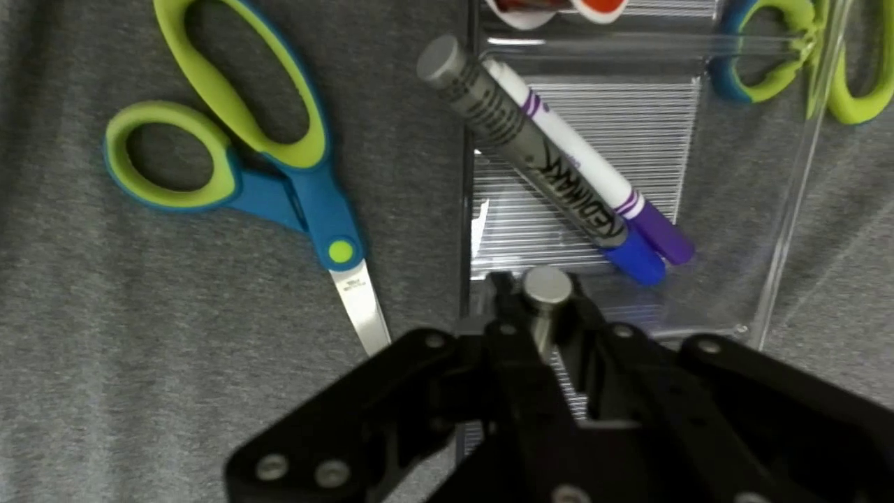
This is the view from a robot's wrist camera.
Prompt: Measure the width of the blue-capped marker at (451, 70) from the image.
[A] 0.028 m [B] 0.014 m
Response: B

